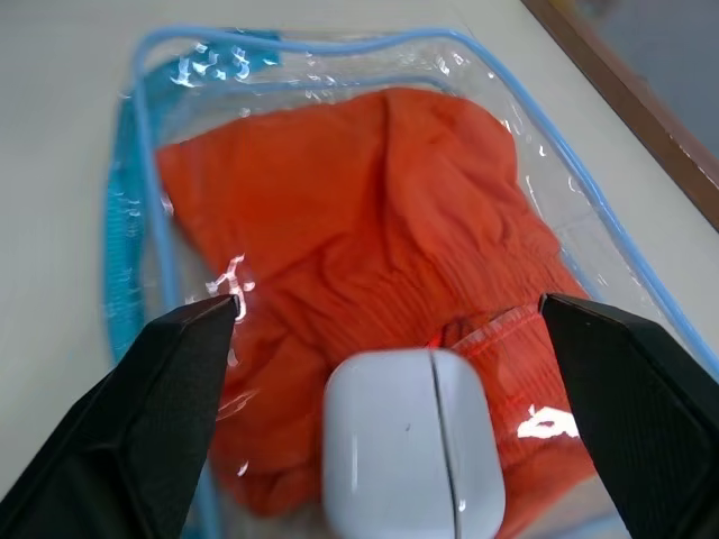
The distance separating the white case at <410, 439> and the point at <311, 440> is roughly 1.4 inches.
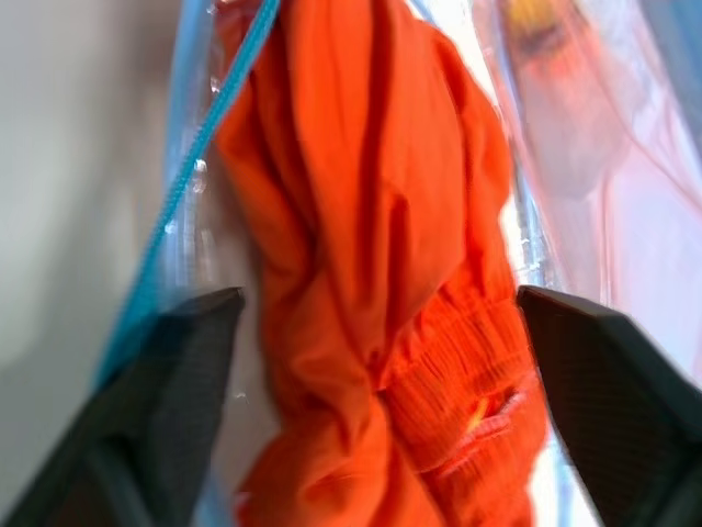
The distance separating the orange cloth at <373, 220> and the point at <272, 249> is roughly 1.0 inches.
